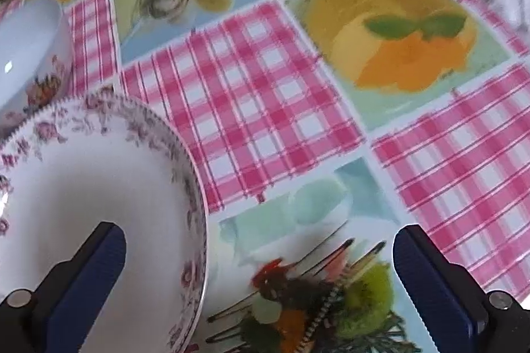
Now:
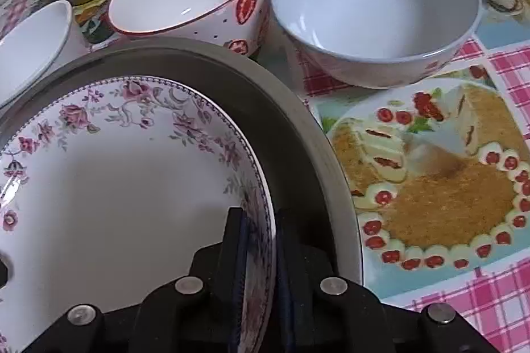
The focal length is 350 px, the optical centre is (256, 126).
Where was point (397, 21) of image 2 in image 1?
hidden
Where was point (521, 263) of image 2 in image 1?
hidden
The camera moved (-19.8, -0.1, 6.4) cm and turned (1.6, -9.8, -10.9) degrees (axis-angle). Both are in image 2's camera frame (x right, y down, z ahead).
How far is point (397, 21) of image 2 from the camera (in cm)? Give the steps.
In image 1: hidden, so can't triangulate
Estimated depth ≈ 20.1 cm
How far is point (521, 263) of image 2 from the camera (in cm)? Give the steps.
In image 1: hidden, so can't triangulate
Estimated depth ≈ 12.2 cm
